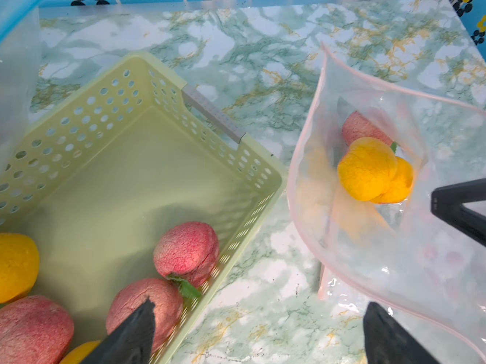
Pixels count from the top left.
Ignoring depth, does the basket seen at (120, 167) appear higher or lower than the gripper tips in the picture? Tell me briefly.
The basket seen at (120, 167) is higher in the picture.
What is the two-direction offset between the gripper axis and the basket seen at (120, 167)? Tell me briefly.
Move 16.6 centimeters left and 3.9 centimeters down.
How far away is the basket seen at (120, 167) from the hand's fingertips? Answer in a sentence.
The gap from the gripper tips to the basket is around 27.4 centimeters.
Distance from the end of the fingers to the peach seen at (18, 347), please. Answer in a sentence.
The distance from the fingertips to the peach seen at (18, 347) is 23.1 centimeters.
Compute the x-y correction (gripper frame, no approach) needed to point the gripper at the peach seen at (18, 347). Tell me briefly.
You'd move 19.1 centimeters left and 11.6 centimeters down.
